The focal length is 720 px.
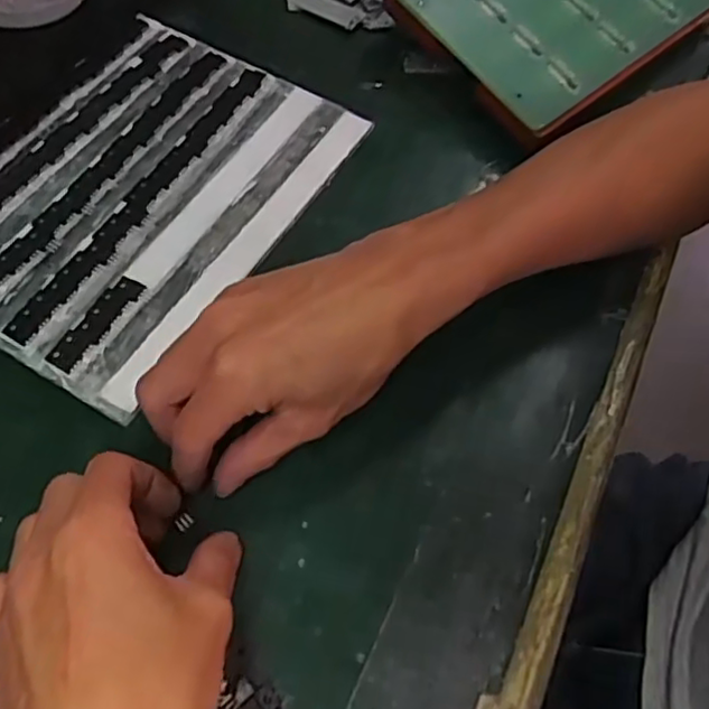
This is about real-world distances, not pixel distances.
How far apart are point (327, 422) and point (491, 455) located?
3.94 inches

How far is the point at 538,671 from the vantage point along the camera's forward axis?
1.065 ft

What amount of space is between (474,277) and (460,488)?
0.106 m

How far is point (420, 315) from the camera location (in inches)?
12.16

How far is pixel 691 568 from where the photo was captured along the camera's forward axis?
1.605ft

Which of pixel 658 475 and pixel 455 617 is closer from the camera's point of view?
pixel 455 617

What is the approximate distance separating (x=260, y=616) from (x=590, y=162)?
263mm

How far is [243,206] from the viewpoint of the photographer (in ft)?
1.354

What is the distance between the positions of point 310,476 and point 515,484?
99 millimetres

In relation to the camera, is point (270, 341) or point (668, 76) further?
point (668, 76)

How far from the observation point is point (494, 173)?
44.8cm

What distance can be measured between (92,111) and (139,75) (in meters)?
0.042

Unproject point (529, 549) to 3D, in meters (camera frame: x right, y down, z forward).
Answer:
(0.080, 0.089, 0.345)

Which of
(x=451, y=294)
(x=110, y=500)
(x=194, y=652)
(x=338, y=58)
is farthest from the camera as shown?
(x=338, y=58)

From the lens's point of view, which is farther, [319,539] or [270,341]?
[319,539]

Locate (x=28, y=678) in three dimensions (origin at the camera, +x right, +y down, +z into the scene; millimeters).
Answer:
(-104, 103, 231)

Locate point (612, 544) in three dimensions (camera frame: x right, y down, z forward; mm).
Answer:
(182, 134, 535)

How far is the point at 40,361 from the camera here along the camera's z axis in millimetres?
357

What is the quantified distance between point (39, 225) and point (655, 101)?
0.338 meters

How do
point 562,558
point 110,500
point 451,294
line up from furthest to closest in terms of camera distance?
1. point 562,558
2. point 451,294
3. point 110,500

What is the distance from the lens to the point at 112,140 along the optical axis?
0.420m

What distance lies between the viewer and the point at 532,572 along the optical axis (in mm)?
342

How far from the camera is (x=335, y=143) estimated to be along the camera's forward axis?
43.4 centimetres
